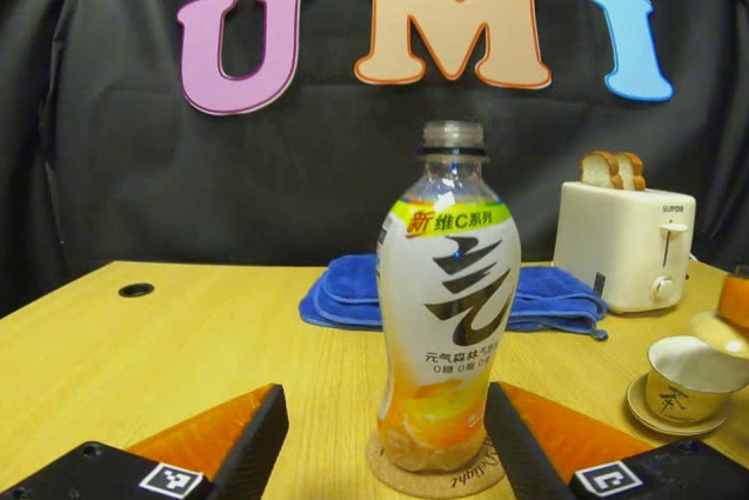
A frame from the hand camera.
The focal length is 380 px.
Question: need width of the bottle near (448, 237)
Measure in centimetres.
Answer: 5.2 cm

Question: How far is the blue towel near (557, 305) from the white toaster near (620, 228)? Measure in centimetres.
Answer: 12.4 cm

